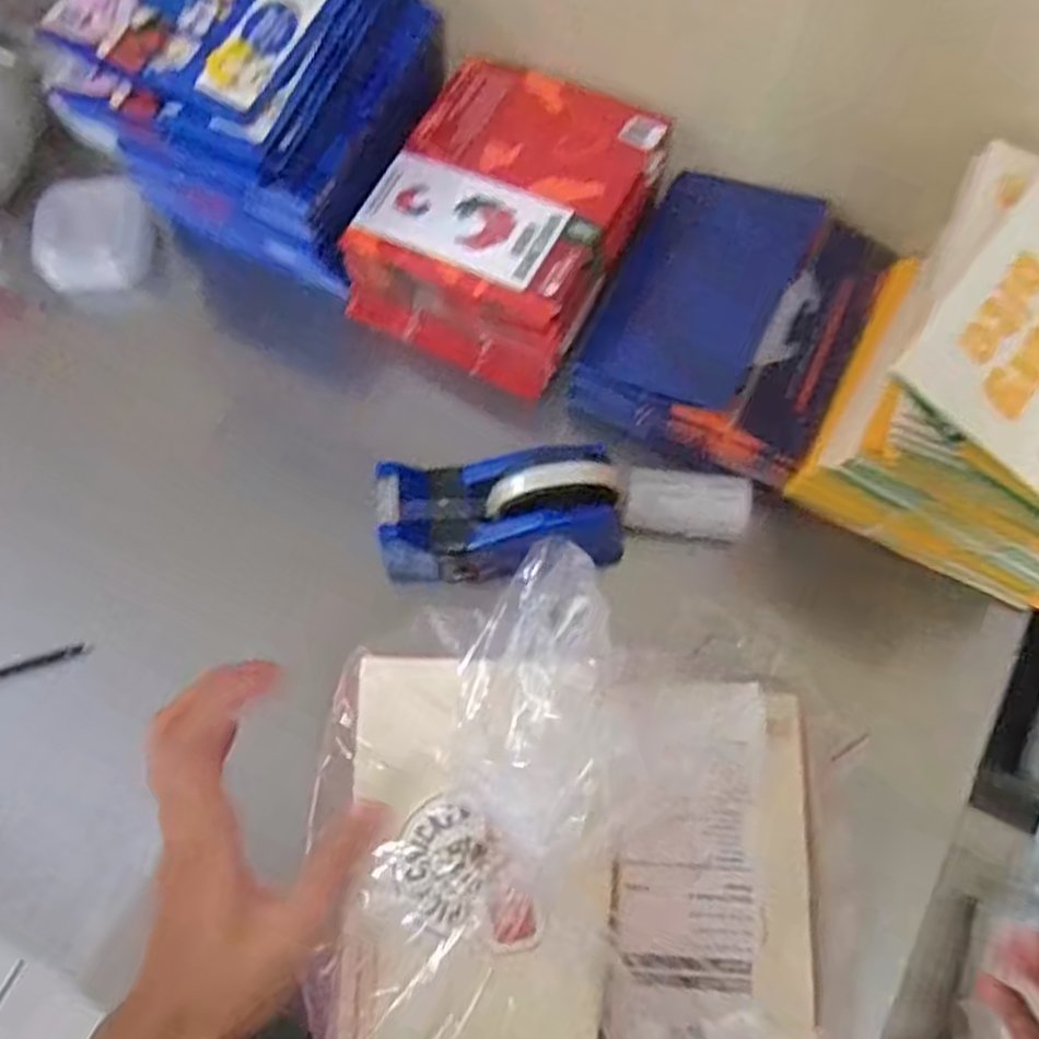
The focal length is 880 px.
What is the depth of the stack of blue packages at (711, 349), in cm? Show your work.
Endpoints: (797, 193), (677, 458)
Actual span ≈ 20.3 cm
Span in pixels = √((797 − 677)² + (458 − 193)²) = 291 px
Depth = focal length × actual span / span in pixels = 880 × 20.3 / 291 = 61.4 cm
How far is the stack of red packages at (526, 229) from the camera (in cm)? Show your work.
Endpoints: (571, 81), (423, 351)
Actual span ≈ 21.9 cm
Span in pixels = √((571 − 423)² + (351 − 81)²) = 308 px
Depth = focal length × actual span / span in pixels = 880 × 21.9 / 308 = 62.6 cm
